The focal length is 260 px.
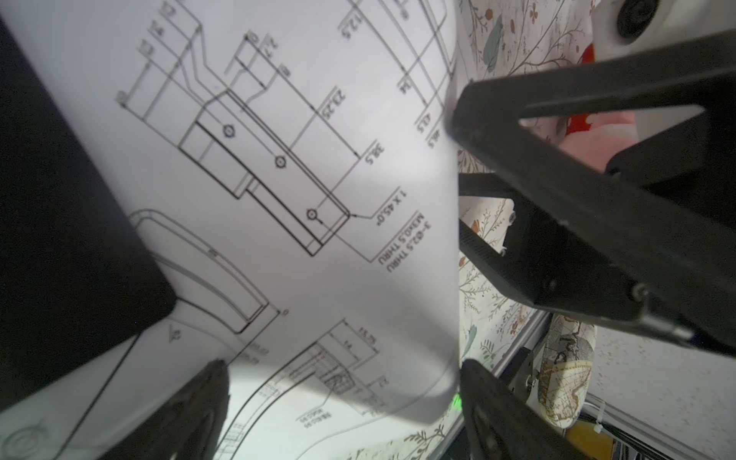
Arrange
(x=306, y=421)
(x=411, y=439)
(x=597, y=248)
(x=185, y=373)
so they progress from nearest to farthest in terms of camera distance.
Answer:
1. (x=597, y=248)
2. (x=185, y=373)
3. (x=306, y=421)
4. (x=411, y=439)

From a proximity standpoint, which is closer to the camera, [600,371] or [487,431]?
[487,431]

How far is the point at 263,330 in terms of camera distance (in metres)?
0.10

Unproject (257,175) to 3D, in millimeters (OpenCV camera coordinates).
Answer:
(-27, -15, 79)

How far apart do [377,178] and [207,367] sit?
83 millimetres

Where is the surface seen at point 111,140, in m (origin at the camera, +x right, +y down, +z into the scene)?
(-0.060, -0.021, 0.066)

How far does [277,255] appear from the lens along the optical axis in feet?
0.30

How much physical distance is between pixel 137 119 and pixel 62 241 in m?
0.03

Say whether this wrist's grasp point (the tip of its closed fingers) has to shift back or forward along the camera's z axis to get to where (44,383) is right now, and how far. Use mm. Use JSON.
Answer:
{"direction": "back", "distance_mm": 27}

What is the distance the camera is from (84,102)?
0.06 meters

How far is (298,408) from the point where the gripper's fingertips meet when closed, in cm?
3.9

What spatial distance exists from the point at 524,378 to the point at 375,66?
0.33 metres

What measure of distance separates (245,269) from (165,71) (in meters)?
0.06

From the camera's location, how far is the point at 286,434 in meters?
0.12

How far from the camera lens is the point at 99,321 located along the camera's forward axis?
7.1 cm

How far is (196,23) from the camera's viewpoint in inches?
2.62

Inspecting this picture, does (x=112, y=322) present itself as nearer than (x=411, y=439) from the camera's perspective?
Yes

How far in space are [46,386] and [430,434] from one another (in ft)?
0.74

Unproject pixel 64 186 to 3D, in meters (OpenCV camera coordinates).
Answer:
(-0.068, -0.009, 0.062)

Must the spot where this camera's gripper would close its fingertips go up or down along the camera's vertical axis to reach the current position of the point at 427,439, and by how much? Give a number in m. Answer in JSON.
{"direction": "down", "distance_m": 0.102}

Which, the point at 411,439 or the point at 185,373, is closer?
the point at 185,373

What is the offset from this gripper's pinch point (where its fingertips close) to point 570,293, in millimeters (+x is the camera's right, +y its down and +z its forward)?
(96, -25, 15)

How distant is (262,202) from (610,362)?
0.60 metres

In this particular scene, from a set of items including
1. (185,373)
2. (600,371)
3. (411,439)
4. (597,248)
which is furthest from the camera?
(600,371)

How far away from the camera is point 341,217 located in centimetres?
8.8

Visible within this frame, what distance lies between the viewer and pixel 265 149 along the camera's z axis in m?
0.08

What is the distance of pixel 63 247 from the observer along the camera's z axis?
0.06 m
